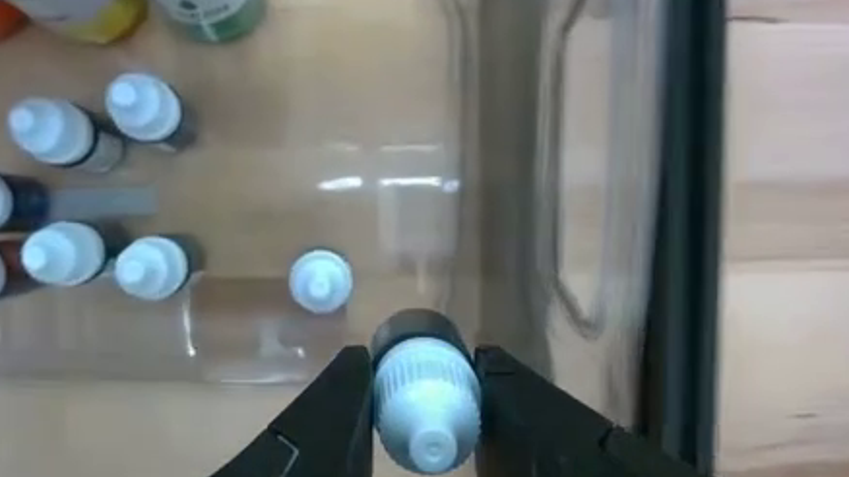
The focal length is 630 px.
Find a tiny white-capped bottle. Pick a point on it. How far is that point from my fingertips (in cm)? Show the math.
Where the fingertips would meet: pixel (433, 384), depth ~ 10.9 cm
Tiny white-capped bottle: pixel (59, 132), depth ~ 16.6 cm
Forward = object depth - fingertip depth = 16.6 - 10.9 = 5.7 cm
Right of the fingertips ~ -9.4 cm
Down from the fingertips ~ -5.7 cm
Total distance = sqrt(forward**2 + right**2 + down**2) = sqrt(5.7**2 + (-9.4)**2 + (-5.7)**2) = 12.4 cm
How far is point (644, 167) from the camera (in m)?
0.224
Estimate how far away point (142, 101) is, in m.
0.164
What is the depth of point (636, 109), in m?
0.224
